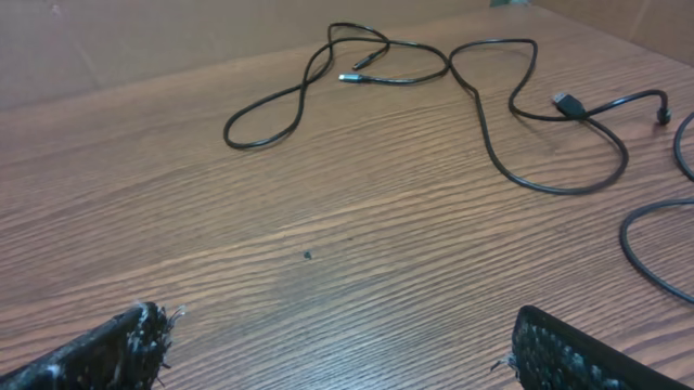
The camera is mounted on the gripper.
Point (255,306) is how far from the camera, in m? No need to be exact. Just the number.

0.25

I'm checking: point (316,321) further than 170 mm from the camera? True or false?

true

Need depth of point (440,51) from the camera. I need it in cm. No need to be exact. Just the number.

51

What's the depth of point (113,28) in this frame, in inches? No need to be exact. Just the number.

19

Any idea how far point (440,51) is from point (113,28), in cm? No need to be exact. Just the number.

47

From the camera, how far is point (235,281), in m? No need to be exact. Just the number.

0.26

